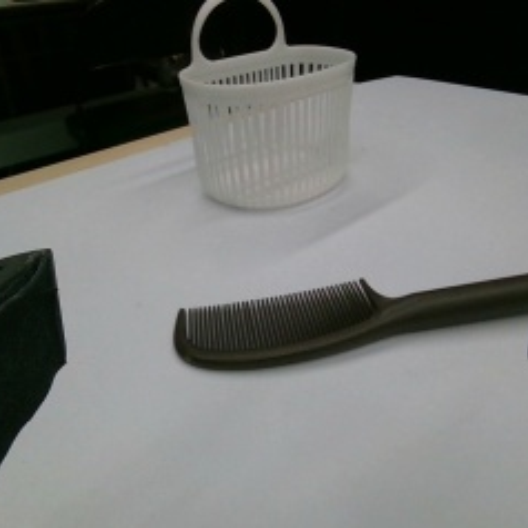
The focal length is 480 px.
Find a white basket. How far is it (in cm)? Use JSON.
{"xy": [269, 98], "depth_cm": 31.0}
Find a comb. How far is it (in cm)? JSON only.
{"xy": [300, 327], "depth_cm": 24.4}
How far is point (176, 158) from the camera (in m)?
0.469
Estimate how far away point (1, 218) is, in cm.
37.5
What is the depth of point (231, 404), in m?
0.209
